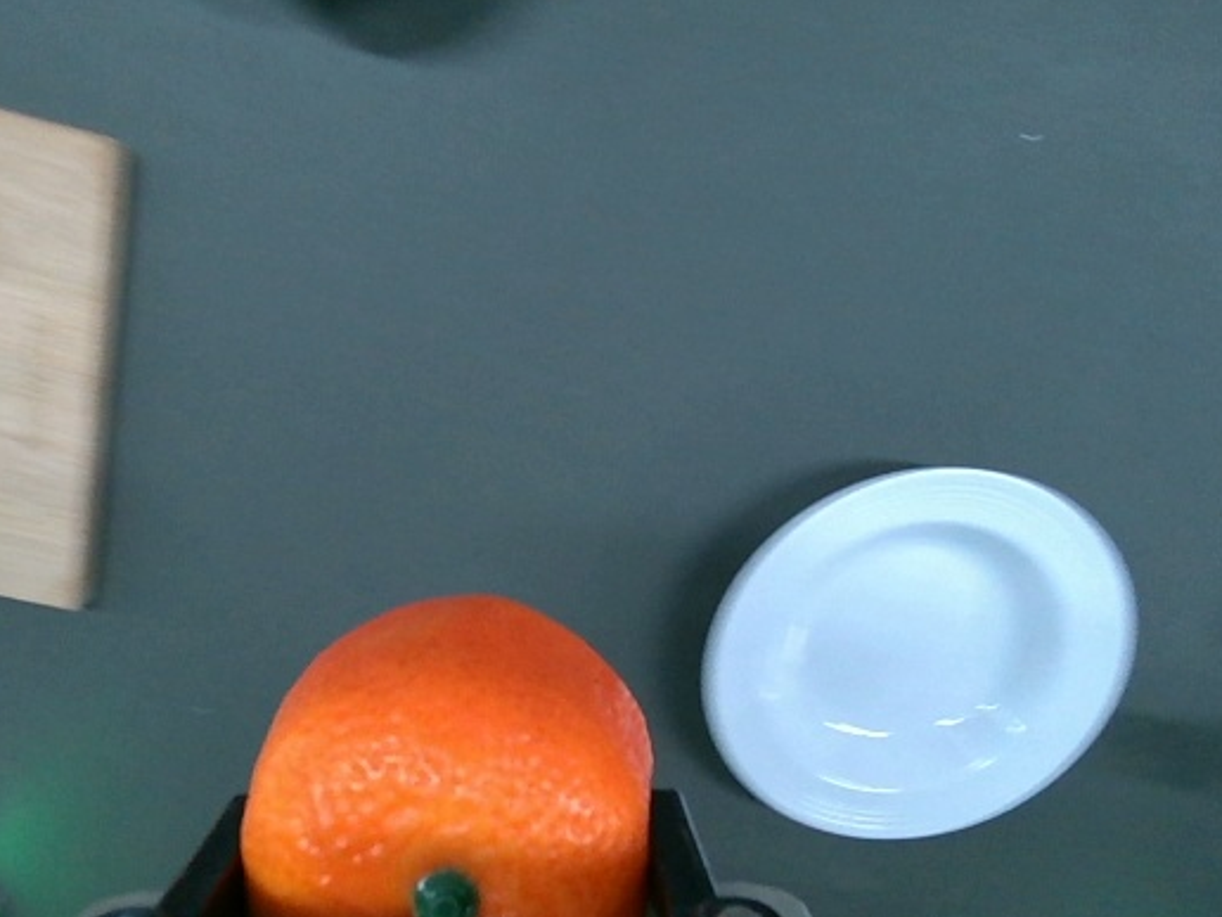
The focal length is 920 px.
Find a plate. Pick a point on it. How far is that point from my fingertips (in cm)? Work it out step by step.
Where the fingertips would meet: at (458, 873), depth ≈ 16.4 cm
Plate: at (920, 650), depth ≈ 50.2 cm
Ahead = object depth - fingertip depth = 50.2 - 16.4 = 33.8 cm
Right of the fingertips ≈ 23.2 cm
Down from the fingertips ≈ 0.6 cm
Total distance = √(ahead² + right² + down²) = √(33.8² + 23.2² + 0.6²) = 41.0 cm
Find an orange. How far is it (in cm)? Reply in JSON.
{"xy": [448, 821], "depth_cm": 12.1}
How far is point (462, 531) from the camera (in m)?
0.486
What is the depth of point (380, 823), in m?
0.121
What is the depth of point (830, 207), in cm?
43.2
